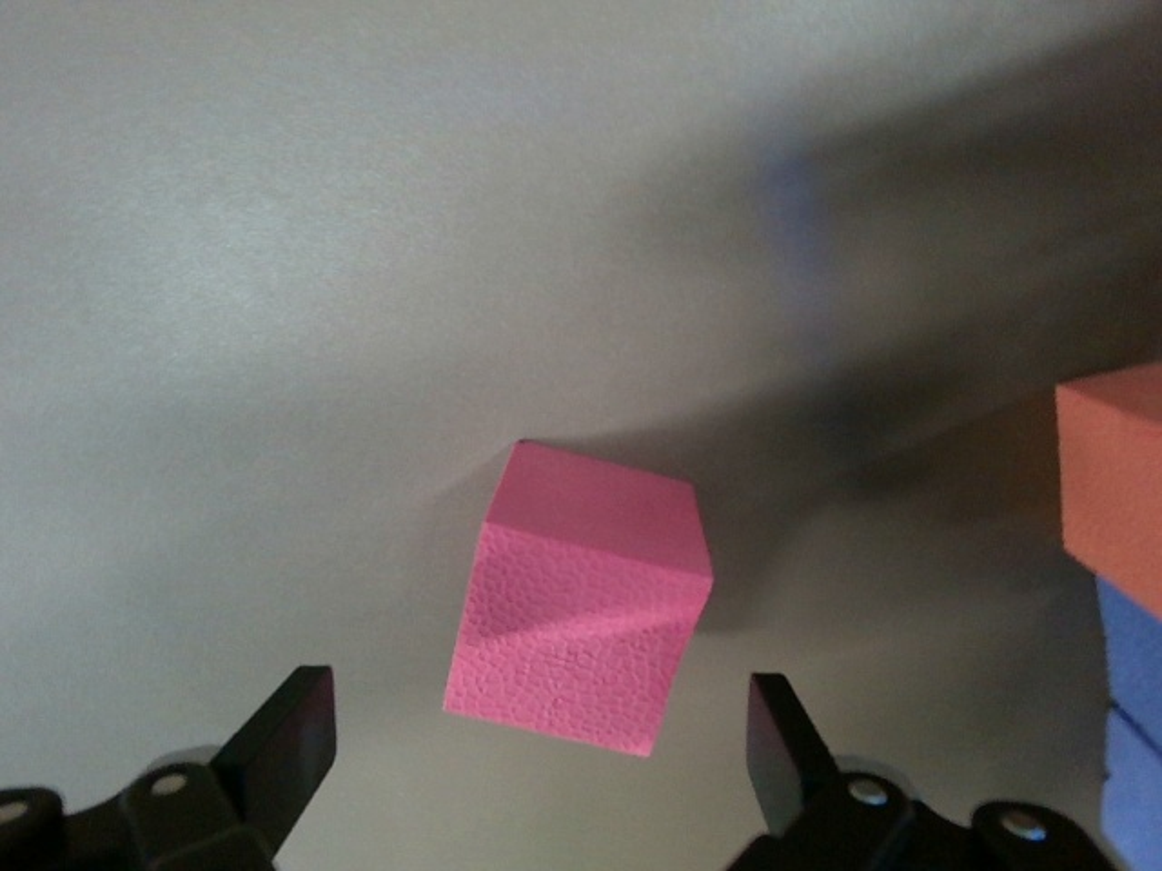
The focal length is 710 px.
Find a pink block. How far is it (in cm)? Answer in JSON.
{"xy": [590, 570], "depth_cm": 17.6}
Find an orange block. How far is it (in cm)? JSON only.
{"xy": [1108, 412], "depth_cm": 19.3}
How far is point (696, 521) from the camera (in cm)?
20.4
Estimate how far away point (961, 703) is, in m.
0.254
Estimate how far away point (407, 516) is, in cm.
23.8
